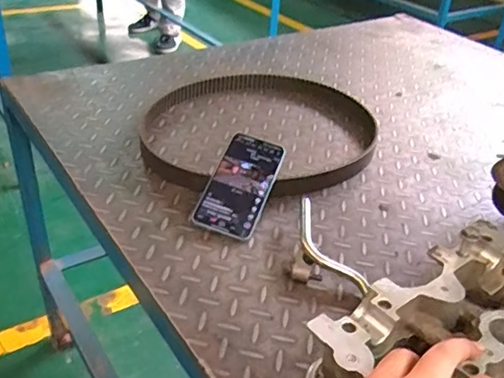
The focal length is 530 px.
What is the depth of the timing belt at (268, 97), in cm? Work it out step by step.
Edge pixels: (142, 124), (375, 147)
Real span parallel to the image plane ~ 38.7 cm
Span in the image = sqrt((375 - 142)**2 + (147 - 124)**2) = 234 px
Distance from the camera = focal length * real span / span in the image = 530 * 38.7 / 234 = 87.7 cm
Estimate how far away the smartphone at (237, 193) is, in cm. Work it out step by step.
Edge pixels: (257, 138), (219, 233)
Real span parallel to the image plane ~ 13.4 cm
Span in the image = sqrt((257 - 219)**2 + (233 - 138)**2) = 102 px
Distance from the camera = focal length * real span / span in the image = 530 * 13.4 / 102 = 69.6 cm
